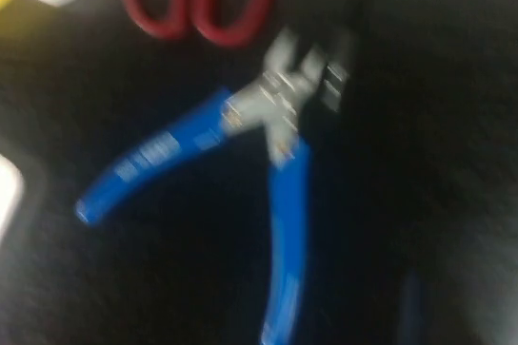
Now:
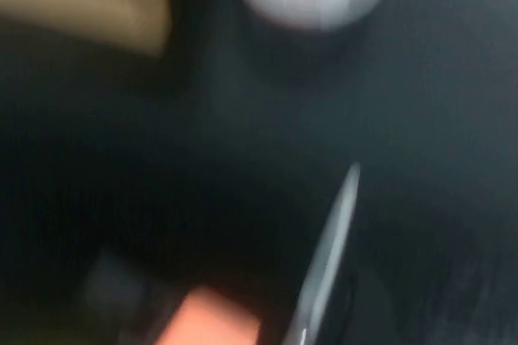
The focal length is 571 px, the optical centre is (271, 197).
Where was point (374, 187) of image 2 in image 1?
out of view
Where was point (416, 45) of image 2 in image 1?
out of view
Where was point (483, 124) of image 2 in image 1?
out of view
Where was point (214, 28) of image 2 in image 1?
out of view
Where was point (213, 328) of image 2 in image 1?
out of view
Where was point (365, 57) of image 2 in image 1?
out of view
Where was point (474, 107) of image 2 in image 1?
out of view
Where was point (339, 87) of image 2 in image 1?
out of view
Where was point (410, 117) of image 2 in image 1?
out of view
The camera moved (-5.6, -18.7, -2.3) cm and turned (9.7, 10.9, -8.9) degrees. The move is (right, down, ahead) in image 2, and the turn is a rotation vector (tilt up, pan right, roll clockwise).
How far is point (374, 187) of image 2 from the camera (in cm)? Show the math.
Same point in image 1: out of view, so can't triangulate
Depth by eye ≈ 27.7 cm
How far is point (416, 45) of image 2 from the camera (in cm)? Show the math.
Same point in image 1: out of view, so can't triangulate
Depth by eye ≈ 28.8 cm
